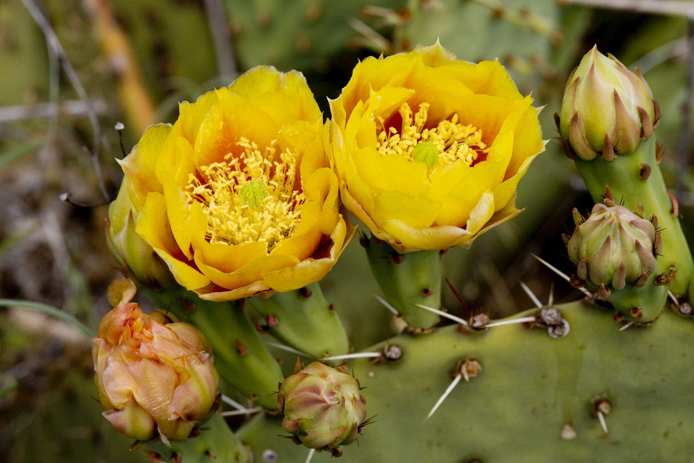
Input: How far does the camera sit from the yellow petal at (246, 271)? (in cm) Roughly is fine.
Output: About 25 cm
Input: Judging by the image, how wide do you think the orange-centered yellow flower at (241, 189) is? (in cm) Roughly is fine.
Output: About 7 cm
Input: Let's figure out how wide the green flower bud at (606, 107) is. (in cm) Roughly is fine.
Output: About 3 cm
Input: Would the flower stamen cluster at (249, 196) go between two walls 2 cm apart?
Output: No
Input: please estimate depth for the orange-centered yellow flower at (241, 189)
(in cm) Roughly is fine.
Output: About 28 cm
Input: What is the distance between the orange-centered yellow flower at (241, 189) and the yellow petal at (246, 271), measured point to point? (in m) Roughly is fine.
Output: About 0.04 m
